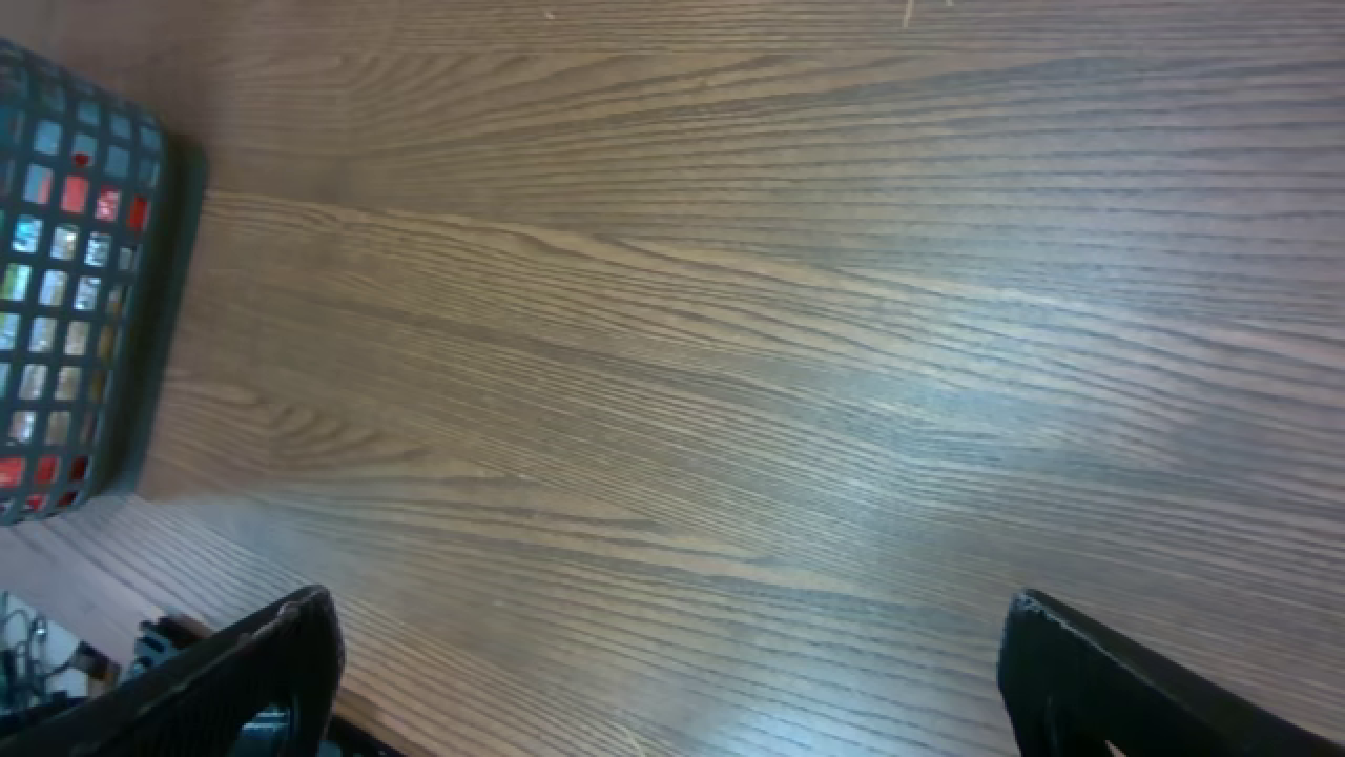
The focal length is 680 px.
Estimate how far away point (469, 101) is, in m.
0.491
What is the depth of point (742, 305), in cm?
39.4
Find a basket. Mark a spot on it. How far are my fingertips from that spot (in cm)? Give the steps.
Where the fingertips would meet: at (664, 626), depth ≈ 9.5 cm
Basket: at (99, 177), depth ≈ 52.5 cm
Ahead = object depth − fingertip depth = 52.5 − 9.5 = 43.0 cm
Right of the fingertips ≈ -44.0 cm
Down from the fingertips ≈ -18.9 cm
Straight-line distance = √(ahead² + right² + down²) = √(43.0² + (-44.0)² + (-18.9)²) = 64.4 cm
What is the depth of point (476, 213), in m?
0.480
